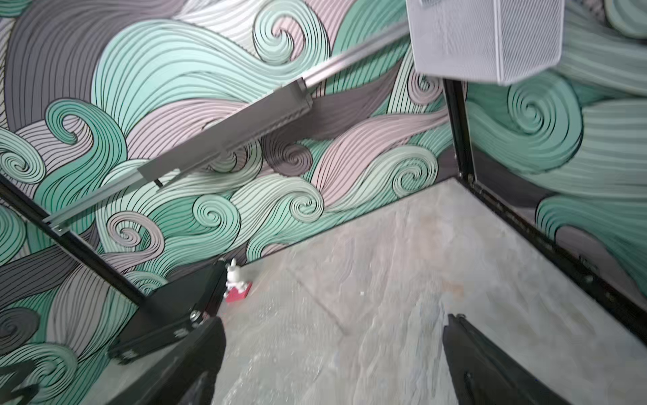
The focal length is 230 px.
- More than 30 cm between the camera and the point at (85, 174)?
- Yes
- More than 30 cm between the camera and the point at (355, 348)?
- Yes
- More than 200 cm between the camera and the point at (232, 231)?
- No
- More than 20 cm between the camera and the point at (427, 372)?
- Yes
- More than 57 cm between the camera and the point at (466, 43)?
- No
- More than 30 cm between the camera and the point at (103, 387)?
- Yes
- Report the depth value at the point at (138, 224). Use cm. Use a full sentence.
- The camera's distance to the point at (138, 224) comes out to 73.0 cm.
